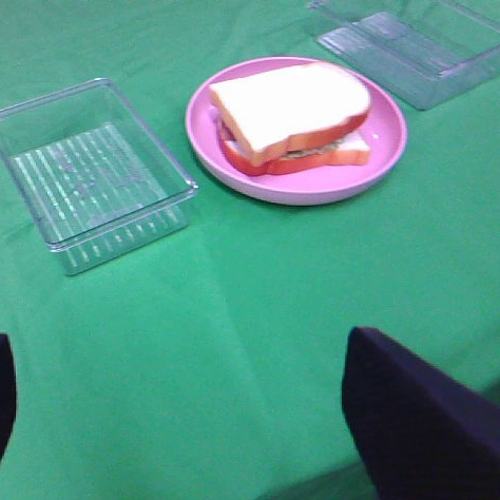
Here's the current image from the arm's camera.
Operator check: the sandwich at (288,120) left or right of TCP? right
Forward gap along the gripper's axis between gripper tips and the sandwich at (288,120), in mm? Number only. 379
